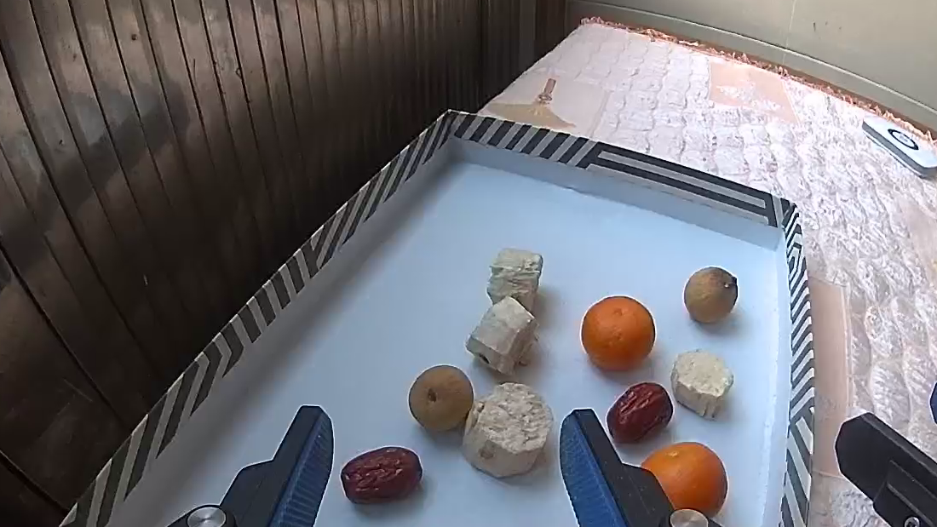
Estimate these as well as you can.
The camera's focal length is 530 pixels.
how far and which way, in camera directions (left/right, up/down, forward/back), is the red date located at (387,472) from the pale round chunk located at (509,426)? Answer in cm. Count left and down and forward as positive. (+4.2, +1.4, -0.8)
is a 5.8 centimetres opening between the fingers too small for the pale round chunk? Answer yes or no. no
